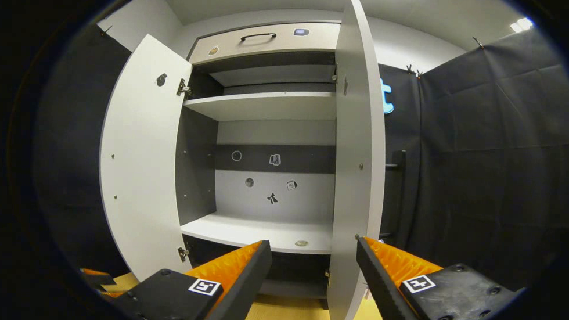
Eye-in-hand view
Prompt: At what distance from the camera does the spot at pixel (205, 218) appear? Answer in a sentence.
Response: The spot at pixel (205, 218) has a depth from the camera of 65.1 centimeters.

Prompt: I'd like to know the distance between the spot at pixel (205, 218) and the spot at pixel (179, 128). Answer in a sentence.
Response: A string stretched from the spot at pixel (205, 218) to the spot at pixel (179, 128) would measure 39.1 centimeters.

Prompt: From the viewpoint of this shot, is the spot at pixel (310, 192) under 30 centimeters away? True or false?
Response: false

